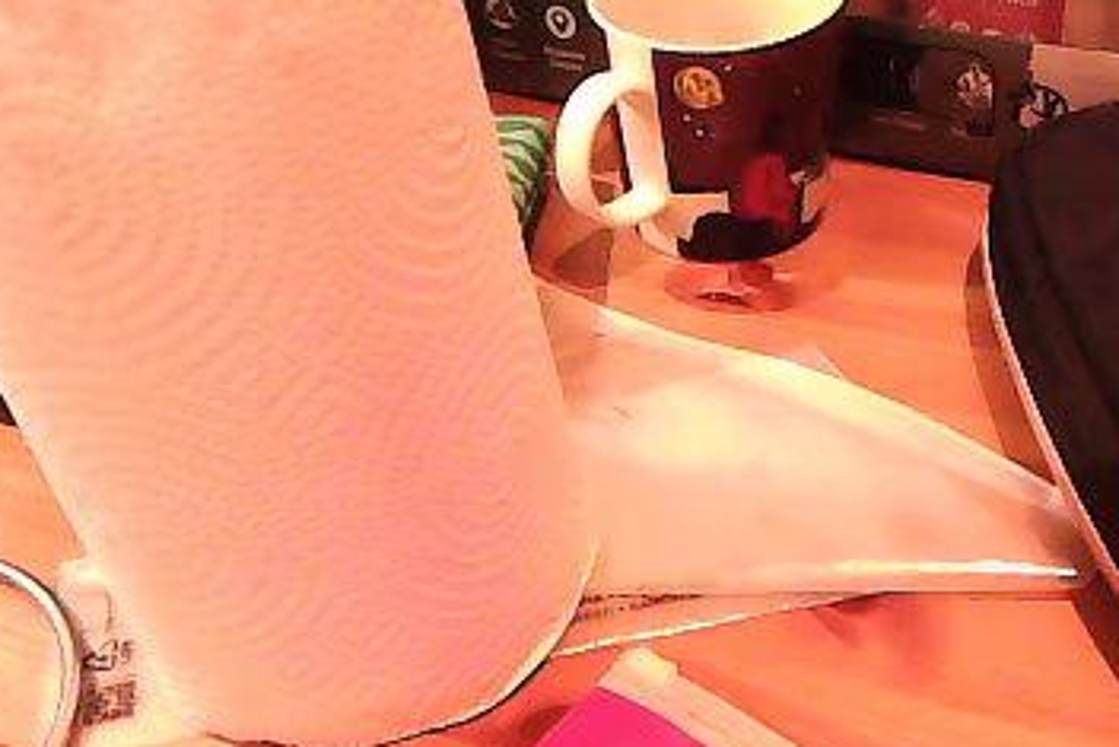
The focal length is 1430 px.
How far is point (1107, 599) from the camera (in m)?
0.369
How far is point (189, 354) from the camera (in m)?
0.260
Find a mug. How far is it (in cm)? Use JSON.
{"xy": [716, 17], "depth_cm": 48.9}
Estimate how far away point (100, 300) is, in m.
0.251
